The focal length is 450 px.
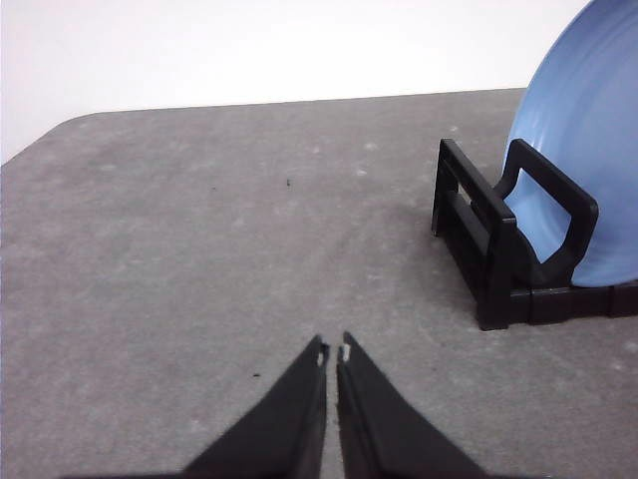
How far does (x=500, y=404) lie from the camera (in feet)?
0.77

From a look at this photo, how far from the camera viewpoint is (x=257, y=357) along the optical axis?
0.27 m

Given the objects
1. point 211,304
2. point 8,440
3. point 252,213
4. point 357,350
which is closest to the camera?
point 357,350

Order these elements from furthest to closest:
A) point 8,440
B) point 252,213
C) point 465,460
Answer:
point 252,213 > point 8,440 > point 465,460

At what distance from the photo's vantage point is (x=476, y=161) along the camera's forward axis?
0.48 m

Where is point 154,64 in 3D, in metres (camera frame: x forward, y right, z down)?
(0.666, -0.260, -0.255)

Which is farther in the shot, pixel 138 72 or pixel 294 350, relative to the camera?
pixel 138 72

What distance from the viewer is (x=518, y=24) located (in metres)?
0.65

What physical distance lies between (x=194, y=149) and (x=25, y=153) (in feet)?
0.74

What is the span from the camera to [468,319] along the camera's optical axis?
28.9 centimetres

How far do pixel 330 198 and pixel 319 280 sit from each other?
12.6 centimetres

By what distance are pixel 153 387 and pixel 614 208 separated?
0.30 metres

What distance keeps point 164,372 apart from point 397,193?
10.37 inches

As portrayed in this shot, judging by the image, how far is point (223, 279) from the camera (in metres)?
0.34

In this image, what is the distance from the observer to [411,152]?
0.52 m

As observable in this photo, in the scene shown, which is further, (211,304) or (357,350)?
(211,304)

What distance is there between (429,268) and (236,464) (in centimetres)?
28.0

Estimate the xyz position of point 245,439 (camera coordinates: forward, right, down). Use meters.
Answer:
(0.075, -0.014, 0.033)

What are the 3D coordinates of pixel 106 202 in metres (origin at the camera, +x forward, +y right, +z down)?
(0.450, -0.223, -0.036)

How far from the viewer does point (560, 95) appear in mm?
351

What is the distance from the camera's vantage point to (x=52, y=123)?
70.6 cm

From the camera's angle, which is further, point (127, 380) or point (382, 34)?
point (382, 34)

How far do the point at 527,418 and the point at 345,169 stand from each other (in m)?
0.32
